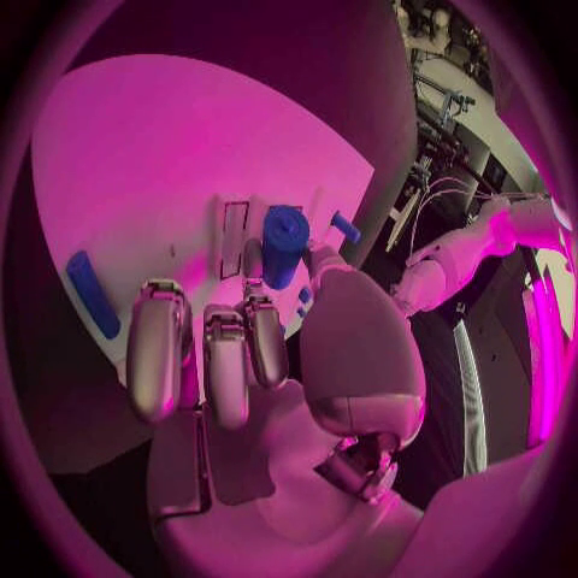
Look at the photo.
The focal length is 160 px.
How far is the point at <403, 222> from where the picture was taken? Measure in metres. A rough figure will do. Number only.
1.25
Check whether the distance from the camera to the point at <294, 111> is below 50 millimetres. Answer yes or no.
no
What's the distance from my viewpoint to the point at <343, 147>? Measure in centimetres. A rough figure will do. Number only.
16
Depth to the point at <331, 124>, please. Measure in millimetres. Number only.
132
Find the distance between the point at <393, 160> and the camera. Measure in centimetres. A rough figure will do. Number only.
30
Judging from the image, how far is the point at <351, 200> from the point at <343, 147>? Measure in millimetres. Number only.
97
